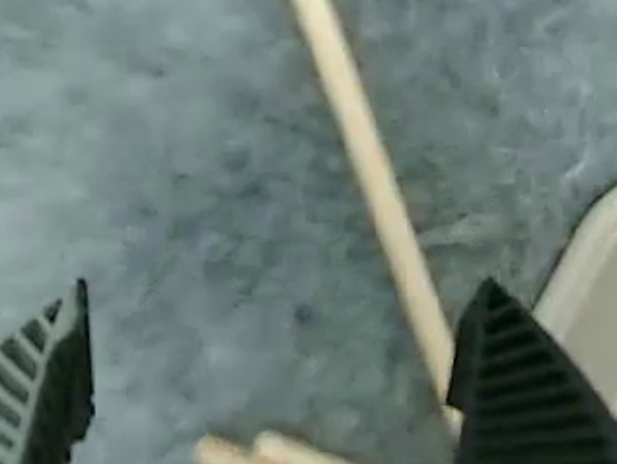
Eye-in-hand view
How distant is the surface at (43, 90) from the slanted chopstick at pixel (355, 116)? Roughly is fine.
2 inches
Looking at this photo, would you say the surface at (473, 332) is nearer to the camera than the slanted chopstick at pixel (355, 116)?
Yes
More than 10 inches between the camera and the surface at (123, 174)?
No
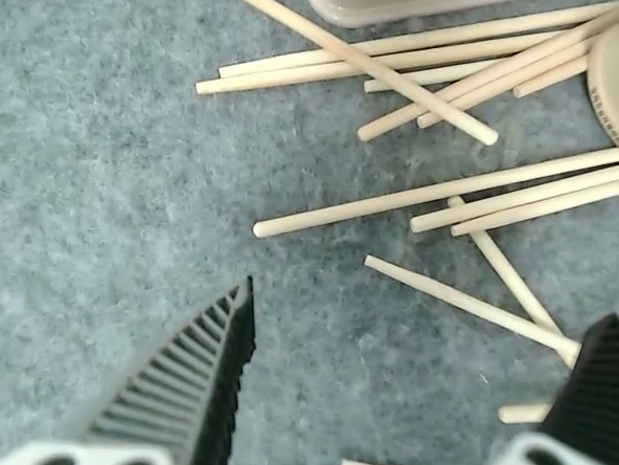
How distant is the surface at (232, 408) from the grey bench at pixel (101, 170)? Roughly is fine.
4 inches
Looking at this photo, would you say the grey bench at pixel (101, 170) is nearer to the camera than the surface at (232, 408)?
No
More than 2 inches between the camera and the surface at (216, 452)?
Yes
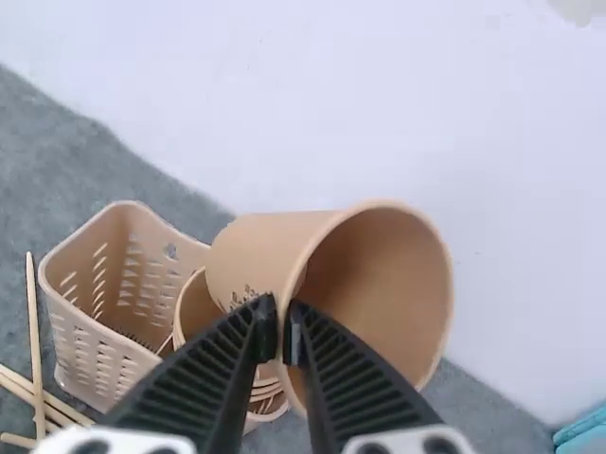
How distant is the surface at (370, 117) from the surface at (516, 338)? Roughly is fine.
11 inches
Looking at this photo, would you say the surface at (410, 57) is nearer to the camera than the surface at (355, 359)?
No
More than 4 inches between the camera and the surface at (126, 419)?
No
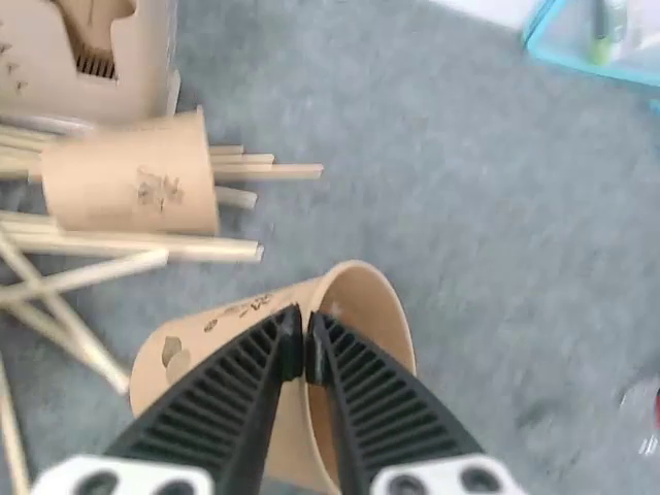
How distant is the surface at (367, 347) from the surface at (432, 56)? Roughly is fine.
17 inches
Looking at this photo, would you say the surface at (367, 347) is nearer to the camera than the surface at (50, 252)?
Yes
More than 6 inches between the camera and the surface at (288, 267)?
Yes
